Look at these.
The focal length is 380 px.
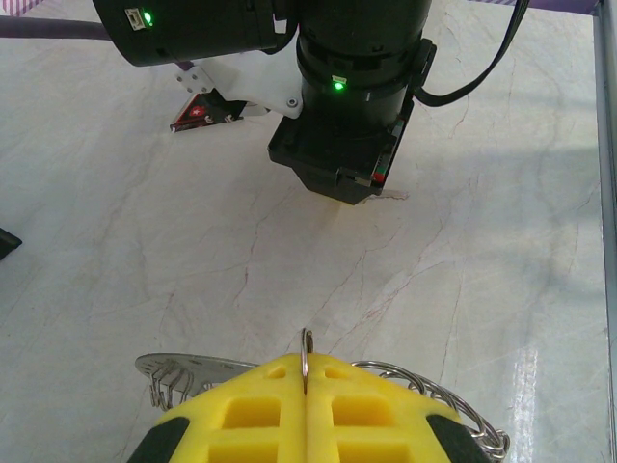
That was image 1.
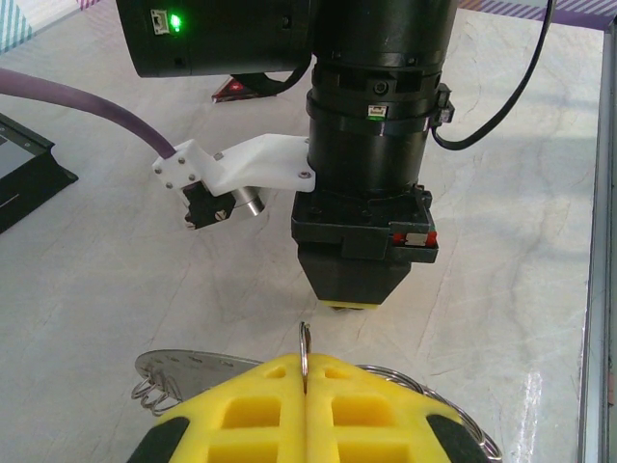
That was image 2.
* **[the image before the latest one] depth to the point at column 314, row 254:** 28 centimetres
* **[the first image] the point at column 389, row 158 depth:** 21 centimetres
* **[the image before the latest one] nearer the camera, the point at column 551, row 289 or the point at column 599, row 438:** the point at column 599, row 438
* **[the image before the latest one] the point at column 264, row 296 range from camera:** 26 centimetres
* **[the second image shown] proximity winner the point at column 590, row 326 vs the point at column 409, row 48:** the point at column 409, row 48
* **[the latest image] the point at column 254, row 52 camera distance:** 13 centimetres
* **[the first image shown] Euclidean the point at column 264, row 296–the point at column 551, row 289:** 20 centimetres
